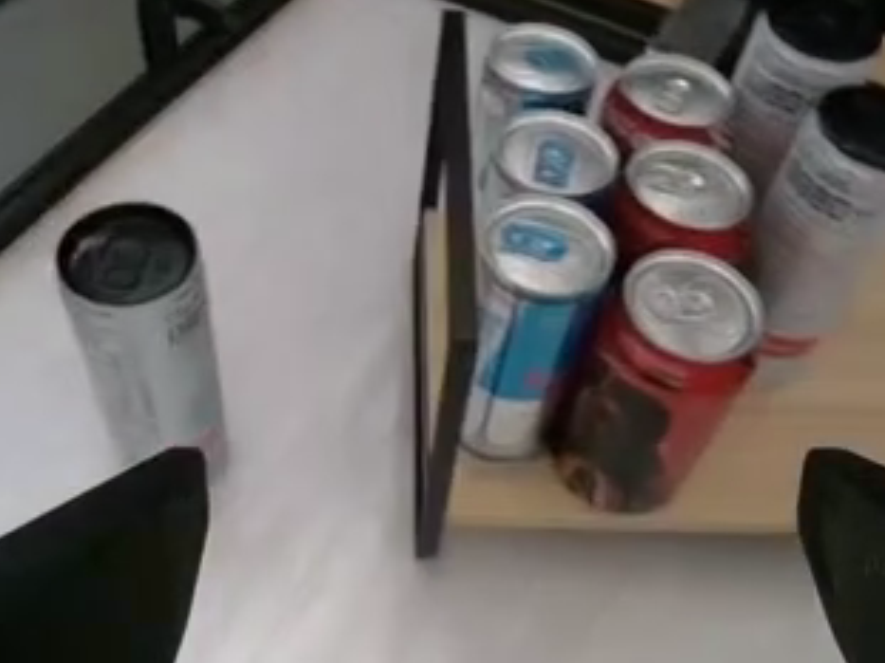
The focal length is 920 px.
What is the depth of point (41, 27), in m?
2.037
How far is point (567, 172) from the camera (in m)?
0.373
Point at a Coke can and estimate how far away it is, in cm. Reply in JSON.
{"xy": [684, 189], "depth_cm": 38.9}
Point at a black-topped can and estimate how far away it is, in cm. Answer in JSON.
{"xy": [129, 254], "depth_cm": 35.7}
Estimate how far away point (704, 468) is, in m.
0.447
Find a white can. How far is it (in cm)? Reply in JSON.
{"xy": [812, 44], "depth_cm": 41.3}
